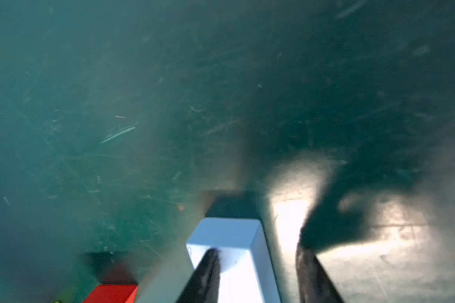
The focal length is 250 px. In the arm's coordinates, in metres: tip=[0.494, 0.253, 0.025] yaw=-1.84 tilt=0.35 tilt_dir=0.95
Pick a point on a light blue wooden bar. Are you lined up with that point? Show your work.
Light blue wooden bar: pixel (246, 295)
Going straight down, the gripper lands at: (266, 274)
Gap right in the image ≈ -0.008 m
Gap up in the image ≈ -0.010 m
Image right, in the arm's axes = (cos(yaw), sin(yaw)) = (cos(-1.84), sin(-1.84)) = (-0.266, -0.964)
Image up, in the arm's axes = (-sin(yaw), cos(yaw)) = (0.964, -0.266)
Move = gap right · image right + gap up · image up = -0.008 · (-0.266, -0.964) + (-0.010) · (0.964, -0.266) = (-0.008, 0.010) m
New position = tip + move = (0.494, 0.253) + (-0.008, 0.010) = (0.486, 0.263) m
Distance to move = √((-0.008)² + 0.010²) = 0.013 m
Lined up (within 0.02 m)? 0.013 < 0.02, so yes
